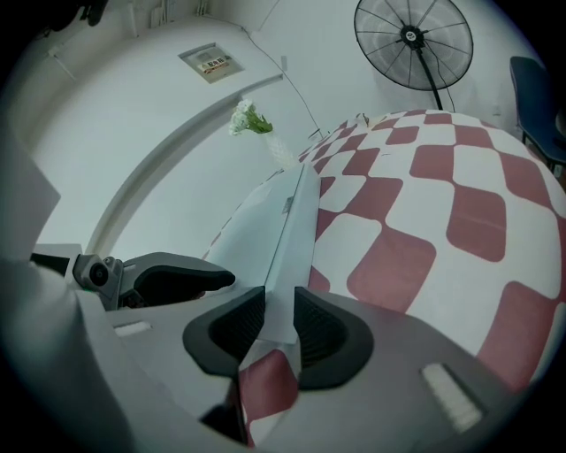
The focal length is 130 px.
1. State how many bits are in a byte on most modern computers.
Eight bits
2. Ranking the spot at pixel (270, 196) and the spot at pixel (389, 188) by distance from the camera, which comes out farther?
The spot at pixel (270, 196).
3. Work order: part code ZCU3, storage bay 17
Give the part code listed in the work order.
ZCU3
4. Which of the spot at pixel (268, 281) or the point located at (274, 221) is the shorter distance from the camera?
The spot at pixel (268, 281).
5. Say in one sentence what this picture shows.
It shows a wide-angle view from a gripper reaching towards a pale object on a table in a white-walled room.
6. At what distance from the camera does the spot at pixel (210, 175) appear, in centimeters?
Approx. 100.2 centimetres.
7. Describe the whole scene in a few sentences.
A gripper with dark fingertips is positioned at a long, pale, flat-sided object beside a table covered with a checkered cloth. White flowers in a white vase stand further back, near a white wall with a small framed sign. A large black fan and a dark blue chair can be seen in the background.
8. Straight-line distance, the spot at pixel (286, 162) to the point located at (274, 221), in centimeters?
Approx. 33.8 centimetres.
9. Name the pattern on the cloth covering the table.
Red and white checks
